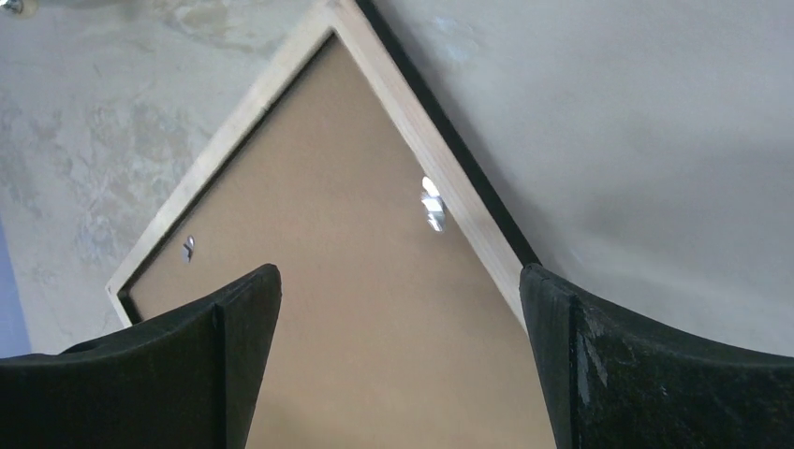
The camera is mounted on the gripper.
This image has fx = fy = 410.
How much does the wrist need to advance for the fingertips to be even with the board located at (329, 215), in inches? Around 2.7 inches
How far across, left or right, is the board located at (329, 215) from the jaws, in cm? Left 4.1 centimeters
